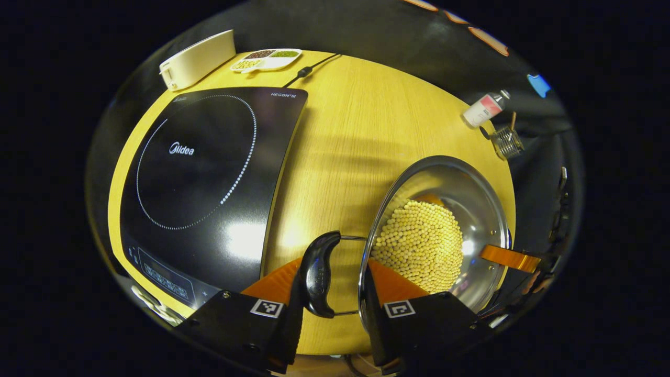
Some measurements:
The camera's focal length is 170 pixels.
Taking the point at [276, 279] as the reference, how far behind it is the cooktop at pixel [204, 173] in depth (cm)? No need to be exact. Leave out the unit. 3
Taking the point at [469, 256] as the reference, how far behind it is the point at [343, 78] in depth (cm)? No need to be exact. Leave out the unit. 8
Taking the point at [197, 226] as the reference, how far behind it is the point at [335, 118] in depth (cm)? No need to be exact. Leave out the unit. 11
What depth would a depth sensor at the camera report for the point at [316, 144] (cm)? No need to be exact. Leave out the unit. 21
